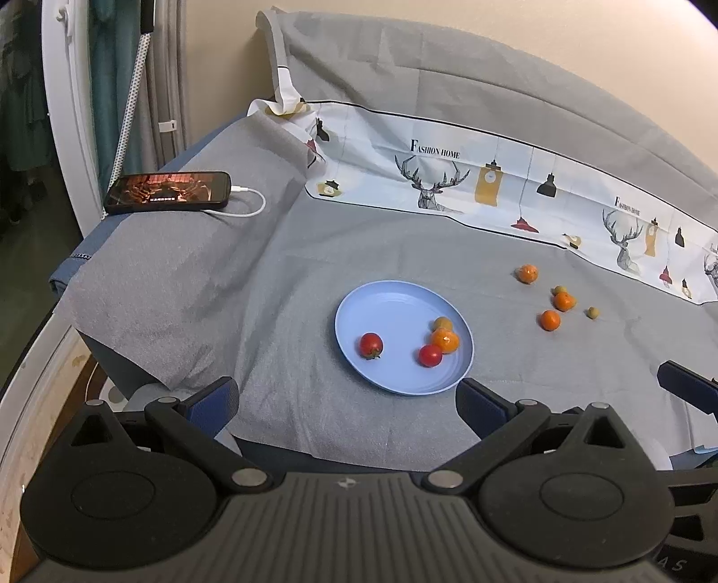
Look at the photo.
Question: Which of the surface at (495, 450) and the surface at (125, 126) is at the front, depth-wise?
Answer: The surface at (495, 450) is nearer.

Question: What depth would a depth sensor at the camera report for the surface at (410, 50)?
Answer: The depth is 58.4 cm.

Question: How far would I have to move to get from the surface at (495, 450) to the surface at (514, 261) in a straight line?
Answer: The distance is about 64.6 cm.

